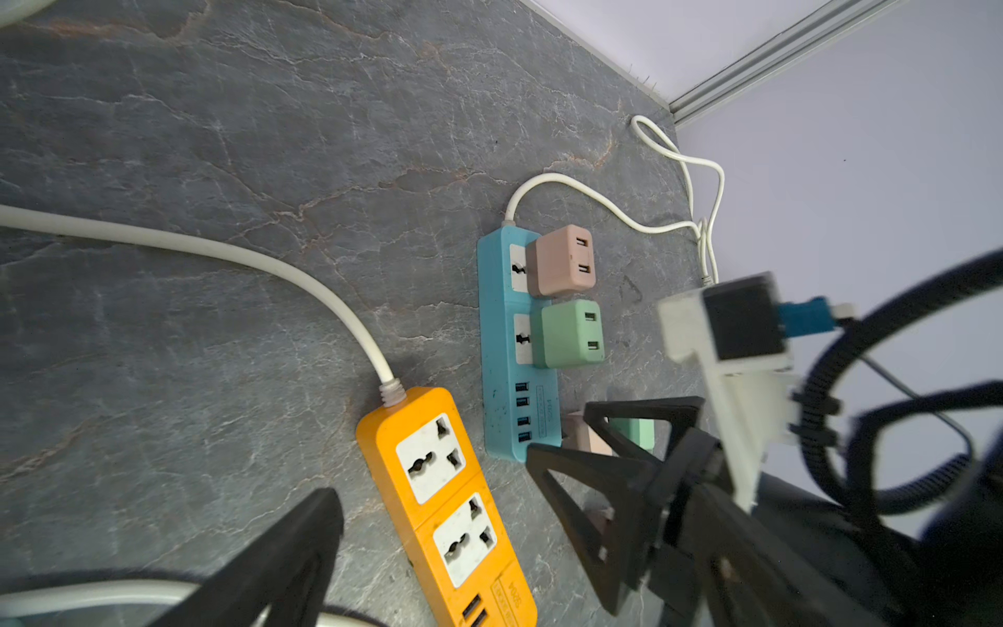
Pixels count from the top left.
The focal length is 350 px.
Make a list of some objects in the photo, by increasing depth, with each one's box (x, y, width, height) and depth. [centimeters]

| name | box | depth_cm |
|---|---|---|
| orange power strip | [356, 388, 182, 239] | 19.5 |
| green USB charger | [530, 299, 75, 69] | 23.4 |
| blue power strip | [477, 226, 85, 236] | 25.0 |

